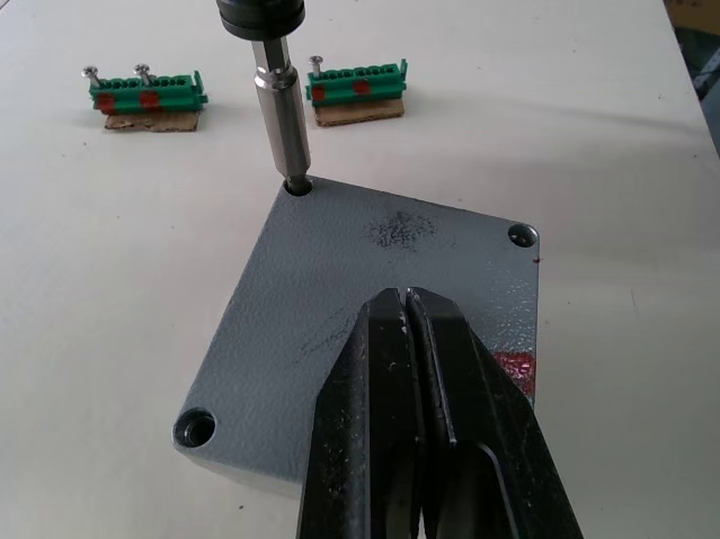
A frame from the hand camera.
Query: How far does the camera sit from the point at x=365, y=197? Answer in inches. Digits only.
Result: 4.8
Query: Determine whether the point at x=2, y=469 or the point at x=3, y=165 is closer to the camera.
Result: point at x=2, y=469
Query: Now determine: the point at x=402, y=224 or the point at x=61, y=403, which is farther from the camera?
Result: point at x=61, y=403
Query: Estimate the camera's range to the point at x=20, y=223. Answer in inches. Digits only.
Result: 7.0
